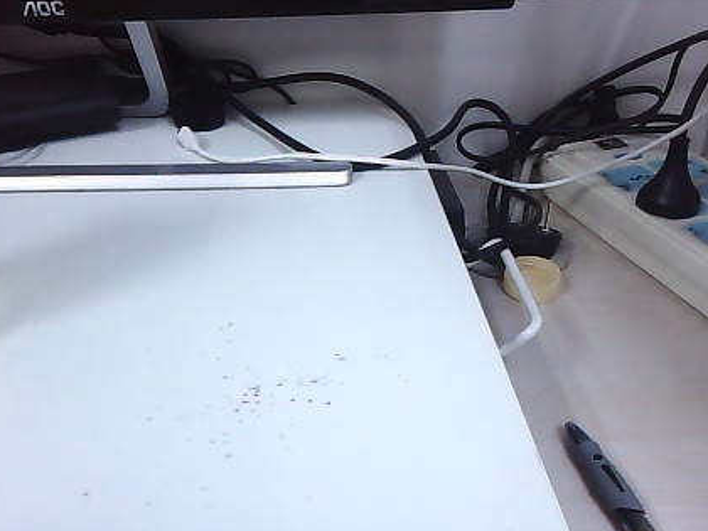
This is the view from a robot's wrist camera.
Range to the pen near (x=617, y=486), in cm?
31.2cm.
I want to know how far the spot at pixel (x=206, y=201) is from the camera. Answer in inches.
17.1in.
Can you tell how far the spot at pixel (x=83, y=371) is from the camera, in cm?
29.6cm.
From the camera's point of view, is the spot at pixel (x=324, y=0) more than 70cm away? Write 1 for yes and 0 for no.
0
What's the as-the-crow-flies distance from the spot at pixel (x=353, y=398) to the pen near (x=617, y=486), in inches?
4.7in.
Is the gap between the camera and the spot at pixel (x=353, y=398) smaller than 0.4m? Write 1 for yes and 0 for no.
1
